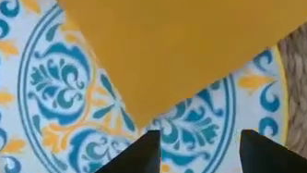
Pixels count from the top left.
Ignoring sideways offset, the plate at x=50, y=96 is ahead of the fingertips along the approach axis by 9cm.
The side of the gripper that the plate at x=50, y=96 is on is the left.
